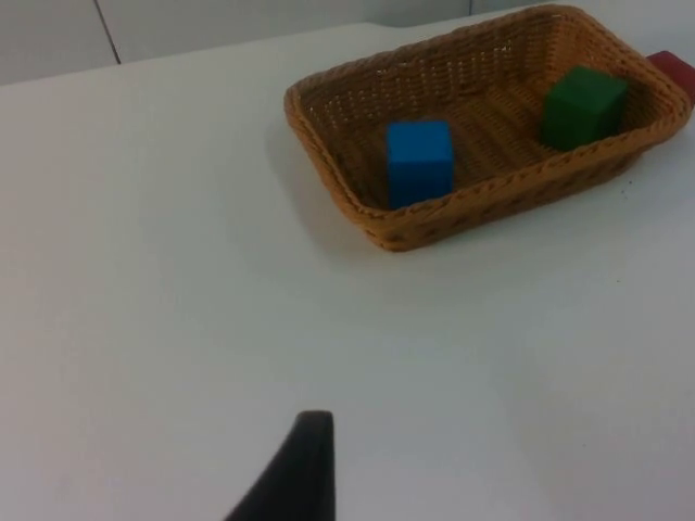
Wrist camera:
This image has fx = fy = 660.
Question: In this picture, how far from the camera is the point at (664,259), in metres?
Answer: 0.505 metres.

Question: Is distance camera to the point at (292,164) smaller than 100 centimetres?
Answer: Yes.

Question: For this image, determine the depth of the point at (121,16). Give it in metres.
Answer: 0.678 metres.

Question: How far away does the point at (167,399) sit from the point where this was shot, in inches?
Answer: 17.7 inches.

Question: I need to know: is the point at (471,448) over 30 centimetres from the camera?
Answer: Yes.

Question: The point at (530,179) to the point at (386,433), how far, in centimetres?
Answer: 20.8 centimetres.

